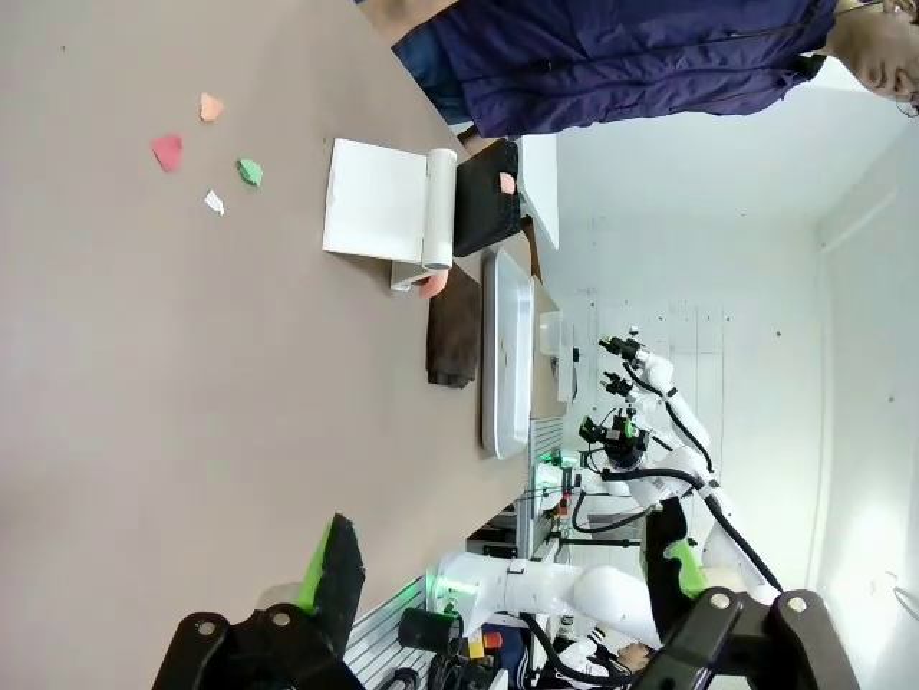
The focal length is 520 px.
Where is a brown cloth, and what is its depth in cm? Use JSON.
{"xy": [454, 316], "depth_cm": 68.4}
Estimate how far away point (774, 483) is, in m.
3.16
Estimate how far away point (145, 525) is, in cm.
23.8
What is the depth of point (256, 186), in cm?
32.6
